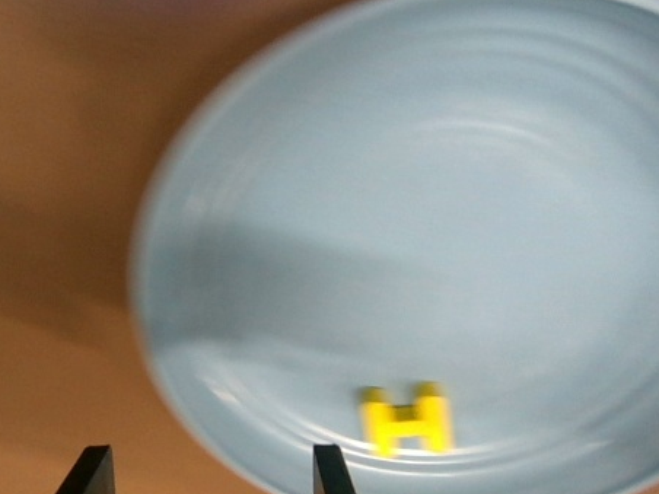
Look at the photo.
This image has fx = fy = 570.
Left or right: where is the blue plate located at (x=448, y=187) relative to the jaws?

right

Would the hand remain short of the blue plate following a 3 cm forward move along its axis?

nope

Determine the vertical component, in the gripper camera image, of the blue plate's offset from the gripper's pointing line.

up: 8.1 cm

